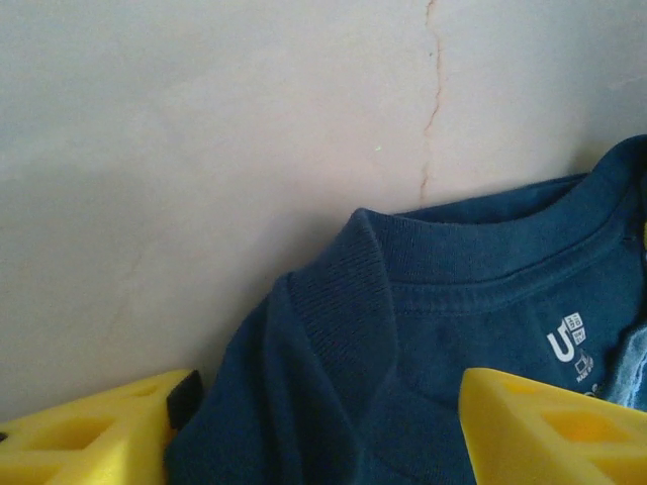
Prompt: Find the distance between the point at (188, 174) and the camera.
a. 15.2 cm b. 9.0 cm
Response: b.

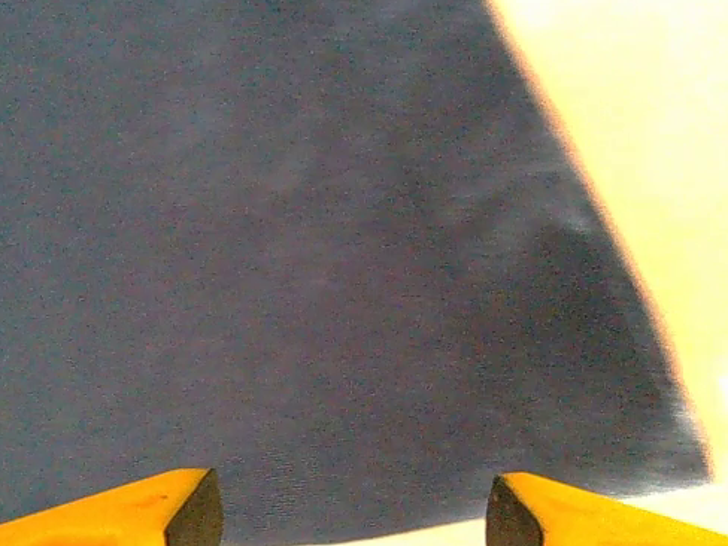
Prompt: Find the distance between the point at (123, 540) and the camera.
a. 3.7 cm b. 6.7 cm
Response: b.

